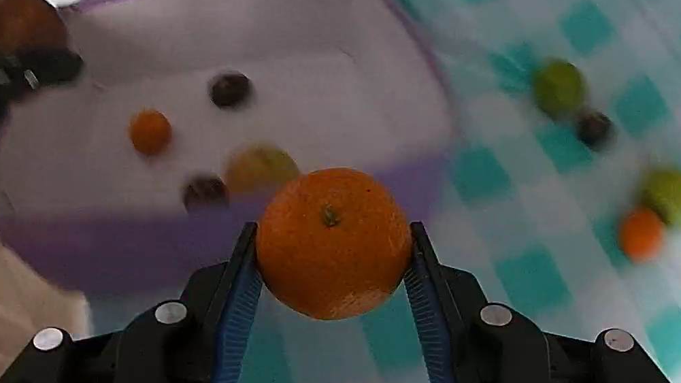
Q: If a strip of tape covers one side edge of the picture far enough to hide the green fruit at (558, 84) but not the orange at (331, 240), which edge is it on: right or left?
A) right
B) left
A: A
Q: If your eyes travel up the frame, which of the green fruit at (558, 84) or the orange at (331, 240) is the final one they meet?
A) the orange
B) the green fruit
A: B
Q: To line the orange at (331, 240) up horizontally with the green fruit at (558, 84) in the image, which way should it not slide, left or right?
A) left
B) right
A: A
